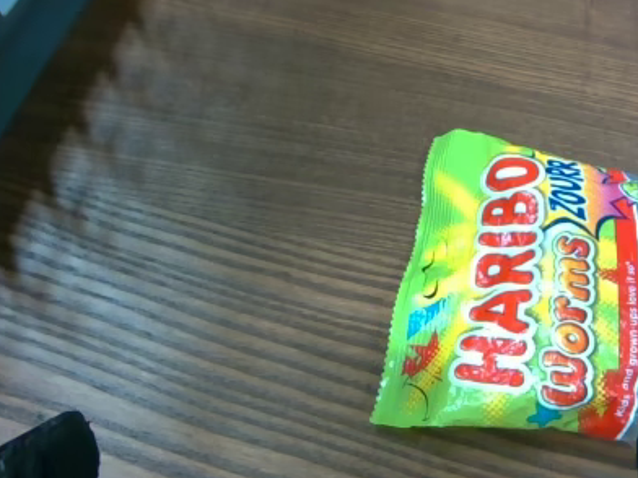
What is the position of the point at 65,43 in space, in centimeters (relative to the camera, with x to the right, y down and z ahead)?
(-12.8, -10.0, 28.5)

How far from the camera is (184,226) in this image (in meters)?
0.23

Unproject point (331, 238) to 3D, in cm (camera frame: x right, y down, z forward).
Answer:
(0.6, 0.0, 23.0)

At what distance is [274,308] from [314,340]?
0.84 inches

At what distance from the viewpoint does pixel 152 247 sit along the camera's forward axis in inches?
8.97

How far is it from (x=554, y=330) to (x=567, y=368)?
1.3 centimetres

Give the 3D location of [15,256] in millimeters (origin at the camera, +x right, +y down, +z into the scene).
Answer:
(-122, 7, 226)

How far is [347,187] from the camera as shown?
0.795 ft

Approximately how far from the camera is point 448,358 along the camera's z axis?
182 mm

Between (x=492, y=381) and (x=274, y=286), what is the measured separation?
0.09 meters

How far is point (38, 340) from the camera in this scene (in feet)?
0.69

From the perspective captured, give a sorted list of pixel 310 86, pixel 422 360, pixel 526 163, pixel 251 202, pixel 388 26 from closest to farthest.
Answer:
pixel 422 360
pixel 526 163
pixel 251 202
pixel 310 86
pixel 388 26

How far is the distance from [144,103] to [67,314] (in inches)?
4.31

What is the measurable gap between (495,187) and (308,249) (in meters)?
0.08

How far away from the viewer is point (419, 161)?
0.820 ft

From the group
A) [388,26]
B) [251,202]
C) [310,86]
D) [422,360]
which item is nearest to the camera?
[422,360]

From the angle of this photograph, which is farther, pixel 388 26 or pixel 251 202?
pixel 388 26

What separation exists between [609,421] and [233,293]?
145 millimetres

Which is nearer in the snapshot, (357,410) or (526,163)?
(357,410)

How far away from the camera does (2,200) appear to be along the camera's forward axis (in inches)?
9.40

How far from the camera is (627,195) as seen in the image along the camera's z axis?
0.659 ft

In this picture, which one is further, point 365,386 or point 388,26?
point 388,26

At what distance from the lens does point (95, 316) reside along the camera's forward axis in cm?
21.3
